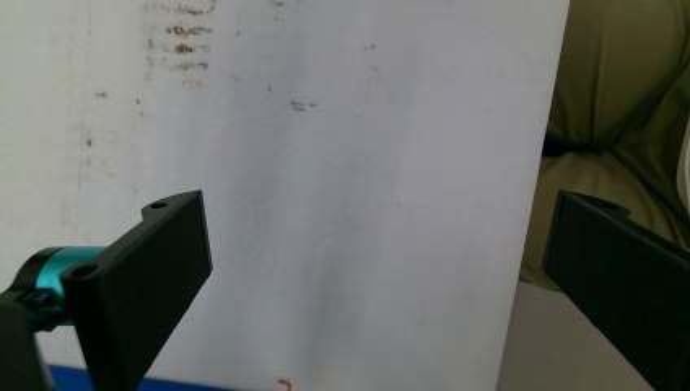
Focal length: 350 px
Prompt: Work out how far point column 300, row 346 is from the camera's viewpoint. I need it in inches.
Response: Seen from the camera, point column 300, row 346 lies at a depth of 9.5 inches.

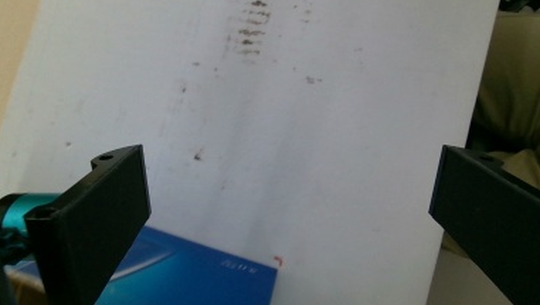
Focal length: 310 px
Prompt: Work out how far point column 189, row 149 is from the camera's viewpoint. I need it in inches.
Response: Seen from the camera, point column 189, row 149 lies at a depth of 13.0 inches.

